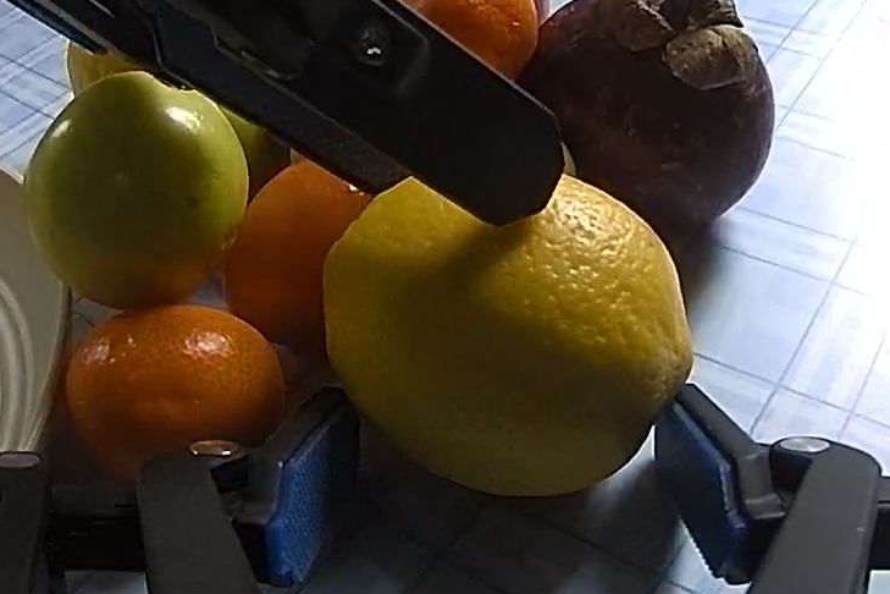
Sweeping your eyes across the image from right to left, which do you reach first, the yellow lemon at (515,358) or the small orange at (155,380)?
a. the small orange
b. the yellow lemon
b.

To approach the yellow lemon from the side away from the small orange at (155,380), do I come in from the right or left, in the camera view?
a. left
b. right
b.

